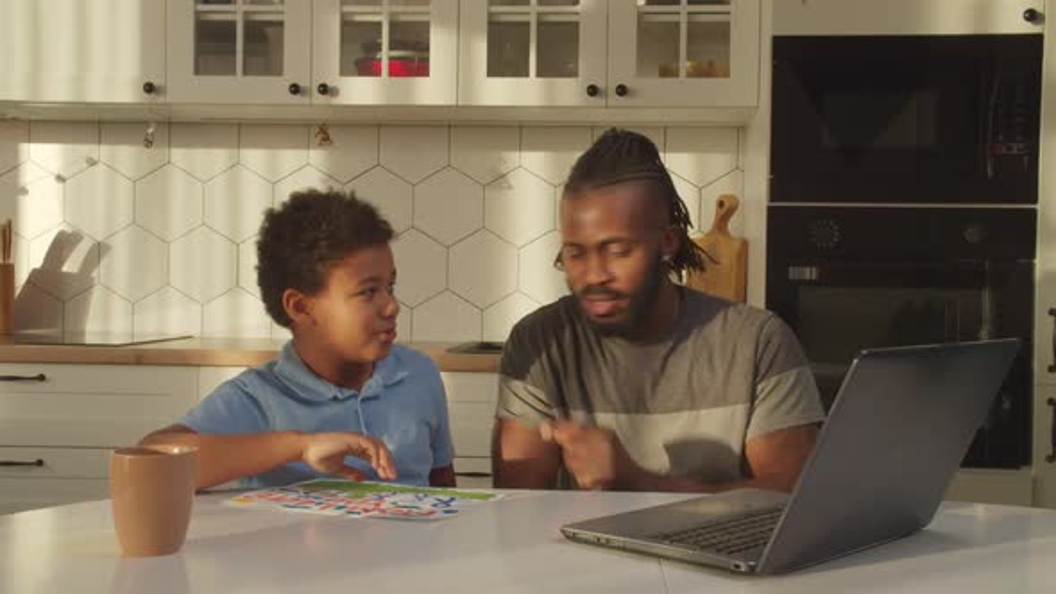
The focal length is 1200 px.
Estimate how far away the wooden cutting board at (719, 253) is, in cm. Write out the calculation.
Endpoints: (737, 195), (713, 295)
Actual size ≈ 25.0 cm
Size in the image = √((737 − 713)² + (295 − 195)²) = 103 px
Distance = focal length × actual size / size in the image = 1200 × 25.0 / 103 = 291.3 cm
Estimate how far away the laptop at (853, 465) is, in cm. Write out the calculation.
Endpoints: (645, 554), (1014, 341)
Actual size ≈ 36.7 cm
Size in the image = √((1014 − 645)² + (554 − 341)²) = 426 px
Distance = focal length × actual size / size in the image = 1200 × 36.7 / 426 = 103.4 cm
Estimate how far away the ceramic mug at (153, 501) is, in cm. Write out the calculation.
Endpoints: (152, 446), (152, 556)
Actual size ≈ 9.5 cm
Size in the image = 556 − 446 = 110 px
Distance = focal length × actual size / size in the image = 1200 × 9.5 / 110 = 103.6 cm
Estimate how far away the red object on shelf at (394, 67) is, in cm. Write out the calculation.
Endpoints: (355, 67), (429, 67)
Actual size ≈ 18.0 cm
Size in the image = 429 − 355 = 74 px
Distance = focal length × actual size / size in the image = 1200 × 18.0 / 74 = 291.9 cm
